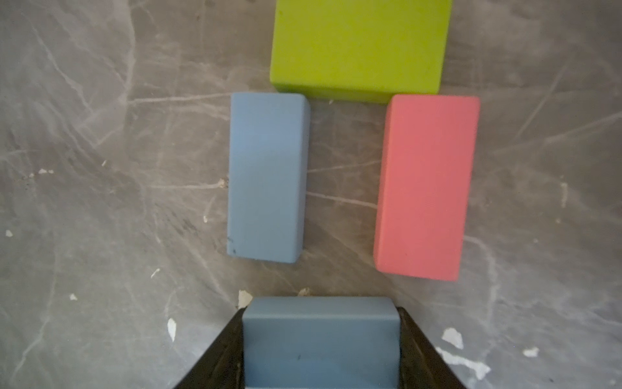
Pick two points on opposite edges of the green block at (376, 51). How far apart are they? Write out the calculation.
Actual size ≈ 5.2 cm
Opposite edges: (272, 51), (444, 51)
Apparent size = 444 - 272 = 172 px
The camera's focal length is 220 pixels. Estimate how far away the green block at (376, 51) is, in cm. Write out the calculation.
Depth = focal length × actual size / apparent size = 220 × 5.2 / 172 = 6.7 cm
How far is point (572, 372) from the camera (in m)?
0.08
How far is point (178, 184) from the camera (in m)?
0.09
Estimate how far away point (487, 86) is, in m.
0.07
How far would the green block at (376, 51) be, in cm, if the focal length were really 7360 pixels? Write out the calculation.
Depth = focal length × actual size / apparent size = 7360 × 5.2 / 172 = 222.5 cm
